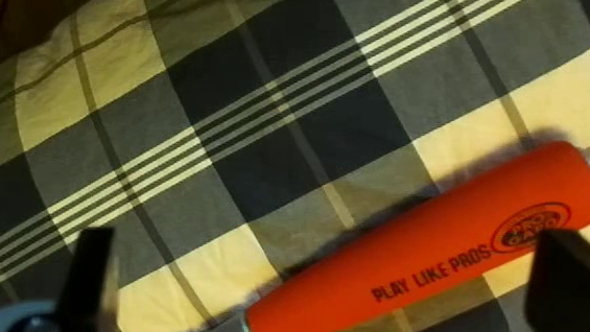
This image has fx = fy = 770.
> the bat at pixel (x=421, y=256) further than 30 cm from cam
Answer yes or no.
Yes
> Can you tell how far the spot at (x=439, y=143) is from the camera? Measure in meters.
0.659 m
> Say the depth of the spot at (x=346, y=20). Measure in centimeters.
65.2 cm
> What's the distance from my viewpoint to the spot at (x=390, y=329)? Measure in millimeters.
689 mm
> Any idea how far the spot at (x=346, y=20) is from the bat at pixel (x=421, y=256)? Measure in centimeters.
20.2 cm
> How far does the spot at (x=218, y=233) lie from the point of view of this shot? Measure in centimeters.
67.9 cm
